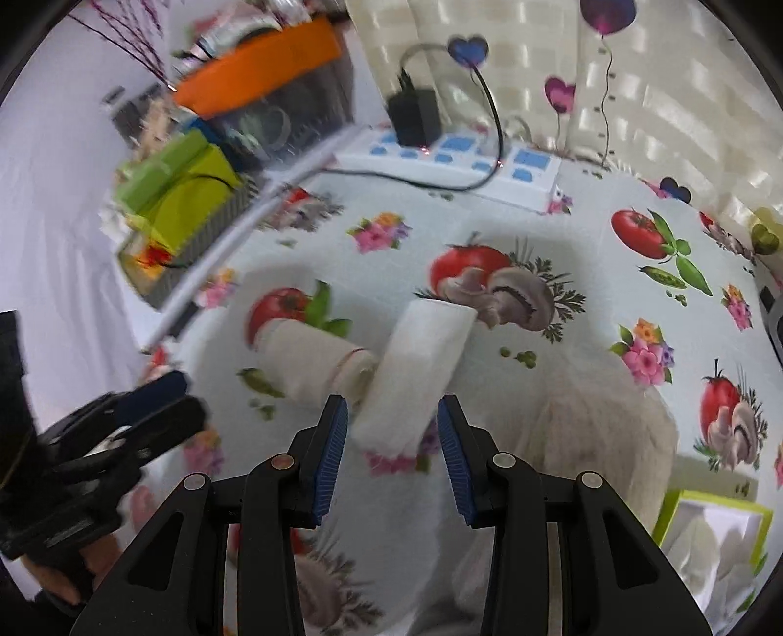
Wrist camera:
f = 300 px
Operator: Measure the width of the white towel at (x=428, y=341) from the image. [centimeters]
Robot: 4.1 centimeters.
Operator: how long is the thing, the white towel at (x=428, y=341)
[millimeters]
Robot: 101 millimeters.
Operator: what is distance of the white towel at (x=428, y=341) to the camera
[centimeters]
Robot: 18.0 centimeters.
